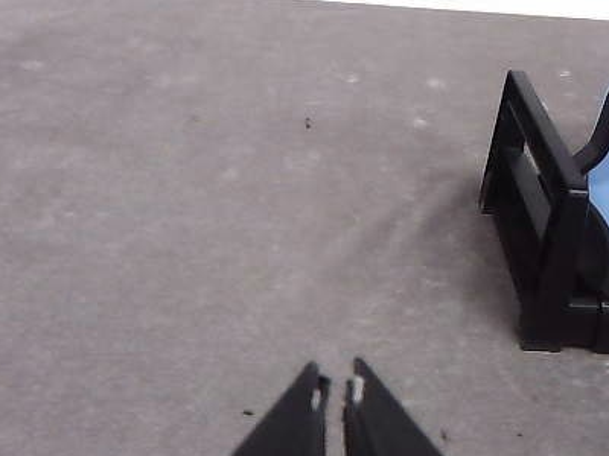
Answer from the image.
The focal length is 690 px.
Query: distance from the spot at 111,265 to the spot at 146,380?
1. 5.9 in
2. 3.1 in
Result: 2. 3.1 in
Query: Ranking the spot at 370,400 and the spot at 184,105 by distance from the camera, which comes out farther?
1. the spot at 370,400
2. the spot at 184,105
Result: 2. the spot at 184,105
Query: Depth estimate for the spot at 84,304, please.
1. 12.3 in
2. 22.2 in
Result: 1. 12.3 in
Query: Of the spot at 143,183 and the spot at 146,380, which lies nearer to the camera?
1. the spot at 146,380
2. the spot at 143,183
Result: 1. the spot at 146,380
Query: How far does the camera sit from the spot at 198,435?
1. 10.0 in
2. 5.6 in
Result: 1. 10.0 in
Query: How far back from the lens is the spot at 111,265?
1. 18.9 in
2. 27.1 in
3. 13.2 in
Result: 3. 13.2 in
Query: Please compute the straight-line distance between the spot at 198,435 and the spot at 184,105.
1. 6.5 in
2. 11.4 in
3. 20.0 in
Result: 2. 11.4 in
